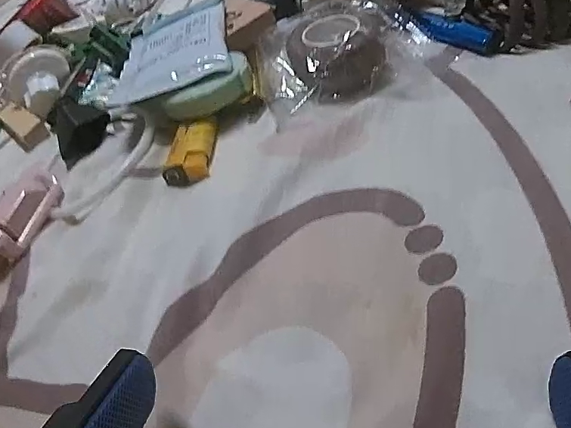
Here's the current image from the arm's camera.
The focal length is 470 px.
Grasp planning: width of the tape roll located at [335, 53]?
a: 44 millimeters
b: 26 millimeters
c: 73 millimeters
a
